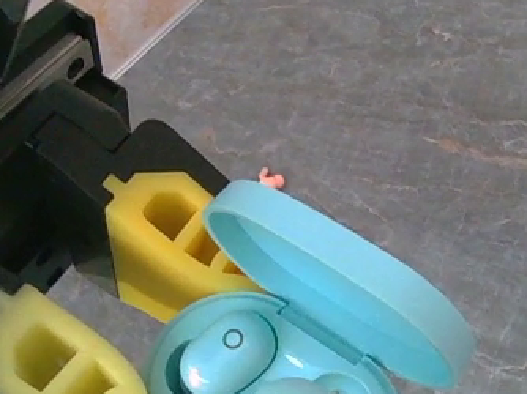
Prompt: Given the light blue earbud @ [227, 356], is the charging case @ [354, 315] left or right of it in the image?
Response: Right

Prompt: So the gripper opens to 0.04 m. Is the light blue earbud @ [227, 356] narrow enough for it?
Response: Yes

